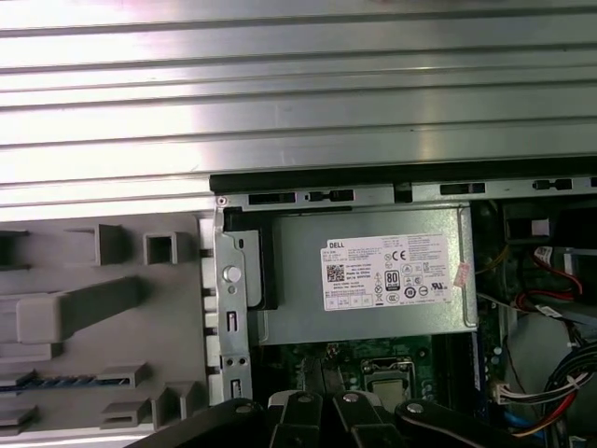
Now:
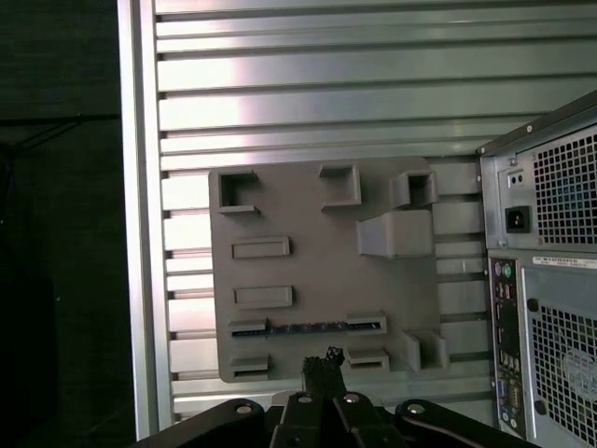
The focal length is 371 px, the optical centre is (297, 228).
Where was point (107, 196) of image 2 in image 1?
hidden
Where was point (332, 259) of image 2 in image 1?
hidden
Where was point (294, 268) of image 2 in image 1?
hidden
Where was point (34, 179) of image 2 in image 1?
out of view
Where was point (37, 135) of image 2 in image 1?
out of view
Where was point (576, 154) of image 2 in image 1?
hidden
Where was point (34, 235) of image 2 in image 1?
out of view
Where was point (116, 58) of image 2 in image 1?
hidden
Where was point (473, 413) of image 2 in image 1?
out of view
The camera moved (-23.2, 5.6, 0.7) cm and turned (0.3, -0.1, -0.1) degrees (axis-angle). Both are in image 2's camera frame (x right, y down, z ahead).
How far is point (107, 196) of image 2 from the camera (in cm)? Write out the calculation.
Same point in image 1: hidden, so can't triangulate
Depth ≈ 117.8 cm
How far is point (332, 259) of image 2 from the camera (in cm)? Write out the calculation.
Same point in image 1: hidden, so can't triangulate
Depth ≈ 35.9 cm
